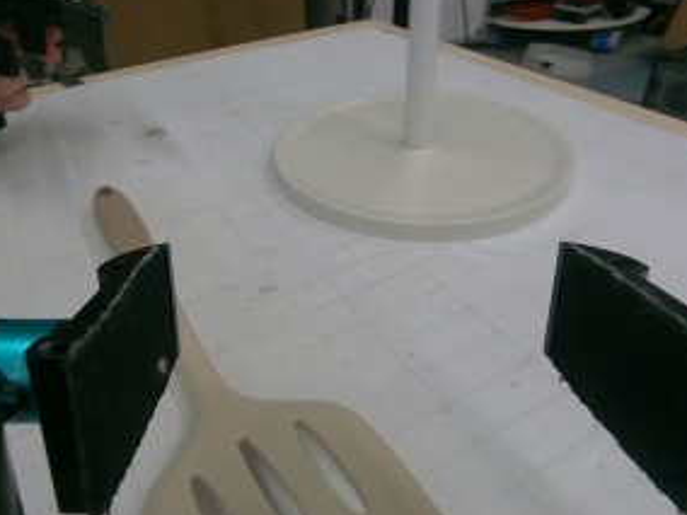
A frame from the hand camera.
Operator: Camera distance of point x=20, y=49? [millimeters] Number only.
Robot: 374
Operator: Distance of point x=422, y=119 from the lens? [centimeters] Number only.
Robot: 36.4
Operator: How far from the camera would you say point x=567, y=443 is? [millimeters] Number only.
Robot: 203
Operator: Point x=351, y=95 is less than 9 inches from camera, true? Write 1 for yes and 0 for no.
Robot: 0
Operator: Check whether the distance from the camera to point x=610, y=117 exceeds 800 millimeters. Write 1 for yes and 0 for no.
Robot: 0
